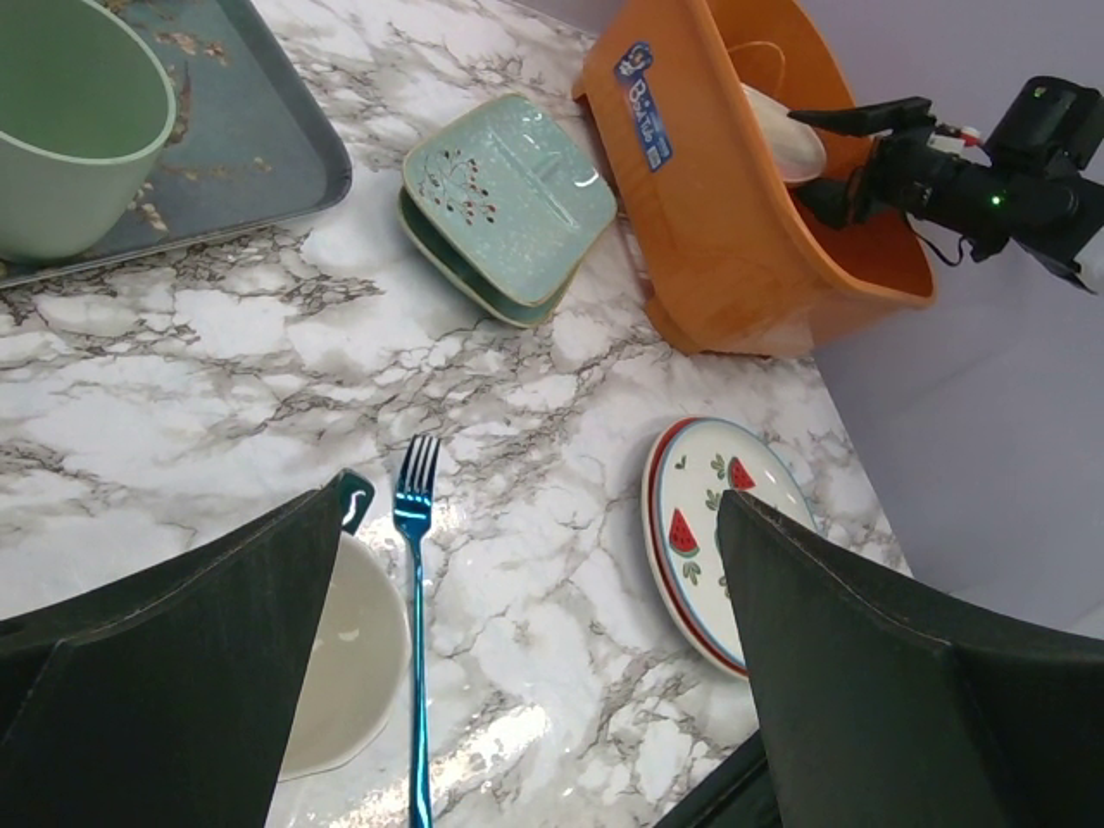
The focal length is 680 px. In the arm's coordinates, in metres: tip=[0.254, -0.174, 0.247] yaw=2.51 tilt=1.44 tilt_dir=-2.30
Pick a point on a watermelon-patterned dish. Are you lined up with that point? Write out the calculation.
Watermelon-patterned dish: at (699, 457)
Spot straight below the gripper: (233, 666)
Offset right in the picture ≈ 0.315 m
Offset up in the picture ≈ 0.198 m
Picture right, in the arm's axes = (cos(yaw), sin(yaw)) = (cos(2.51), sin(2.51)) = (-0.807, 0.590)
Picture up, in the arm's axes = (-sin(yaw), cos(yaw)) = (-0.590, -0.807)
Move = offset right × picture right + offset up × picture up = 0.315 × (-0.807, 0.590) + 0.198 × (-0.590, -0.807) = (-0.371, 0.026) m
Target = tip + move = (0.254, -0.174) + (-0.371, 0.026) = (-0.117, -0.148) m
Length of the move = √((-0.371)² + 0.026²) = 0.372 m
Lined up (within 0.02 m)? 0.372 ≥ 0.02, so no
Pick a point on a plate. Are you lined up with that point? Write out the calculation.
Plate: at (504, 185)
Spot straight below the gripper: (233, 666)
Offset right in the picture ≈ 0.106 m
Offset up in the picture ≈ 0.364 m
Picture right, in the arm's axes = (cos(yaw), sin(yaw)) = (cos(2.51), sin(2.51)) = (-0.807, 0.590)
Picture up, in the arm's axes = (-sin(yaw), cos(yaw)) = (-0.590, -0.807)
Move = offset right × picture right + offset up × picture up = 0.106 × (-0.807, 0.590) + 0.364 × (-0.590, -0.807) = (-0.300, -0.231) m
Target = tip + move = (0.254, -0.174) + (-0.300, -0.231) = (-0.046, -0.405) m
Length of the move = √((-0.300)² + (-0.231)²) = 0.379 m
Lined up (within 0.02 m)? 0.379 ≥ 0.02, so no
